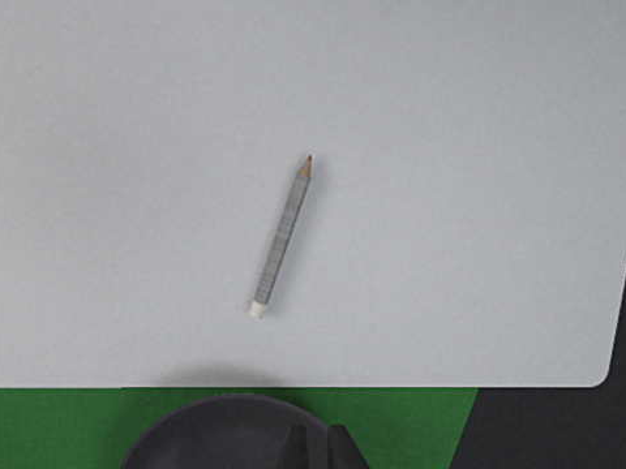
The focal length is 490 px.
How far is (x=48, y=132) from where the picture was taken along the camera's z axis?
31.3 cm

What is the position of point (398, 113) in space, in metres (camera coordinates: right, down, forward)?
(0.058, -0.082, 0.334)

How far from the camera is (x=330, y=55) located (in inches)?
12.66

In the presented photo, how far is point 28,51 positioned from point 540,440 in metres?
1.23

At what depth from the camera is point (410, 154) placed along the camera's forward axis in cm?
34.1

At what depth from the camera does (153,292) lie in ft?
1.13

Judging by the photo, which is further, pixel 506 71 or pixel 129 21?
pixel 506 71

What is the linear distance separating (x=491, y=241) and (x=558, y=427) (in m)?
0.97

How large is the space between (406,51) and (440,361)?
228mm

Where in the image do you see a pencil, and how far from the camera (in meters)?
(281, 240), 0.335 meters

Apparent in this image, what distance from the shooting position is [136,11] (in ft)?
0.99

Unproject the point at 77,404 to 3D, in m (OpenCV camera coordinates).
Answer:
(-0.178, 0.129, 0.359)

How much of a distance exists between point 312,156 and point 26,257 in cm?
21.1

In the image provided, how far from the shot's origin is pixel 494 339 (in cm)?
37.9

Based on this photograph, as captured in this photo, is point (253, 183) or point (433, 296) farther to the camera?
point (433, 296)

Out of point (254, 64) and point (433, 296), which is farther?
point (433, 296)

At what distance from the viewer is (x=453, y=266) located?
1.190 feet

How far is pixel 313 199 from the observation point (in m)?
0.34
